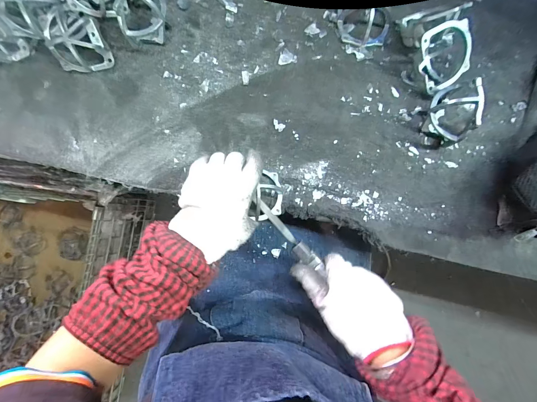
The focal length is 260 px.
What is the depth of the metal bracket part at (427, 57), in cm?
38.9
